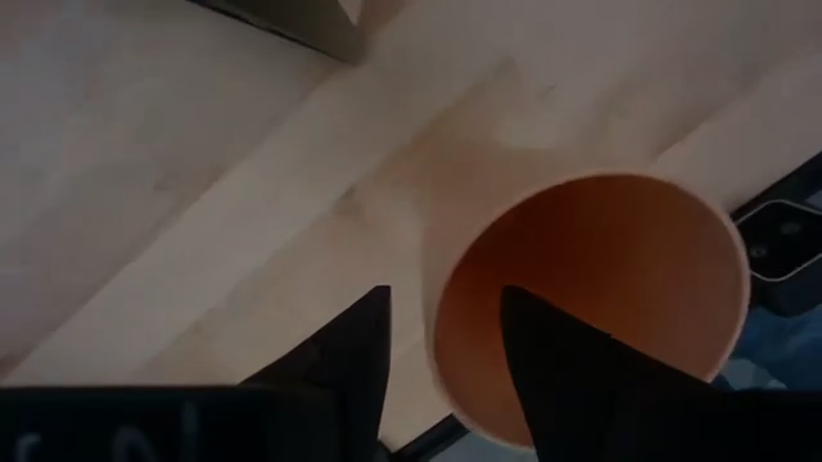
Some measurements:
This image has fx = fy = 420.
<question>How big is the sideways gap from the hand to the beige cup, and which way? A rough figure will do.</question>
<answer>Right by 6 centimeters</answer>
<question>In the gripper frame, where vertically is the beige cup compared with the gripper's line of pointing? A rough figure will do.</question>
<answer>Up by 1 centimeter</answer>
<question>Report the distance the beige cup lies ahead of the fingertips along the gripper's heading. A rough figure will do.</question>
<answer>2 centimeters</answer>
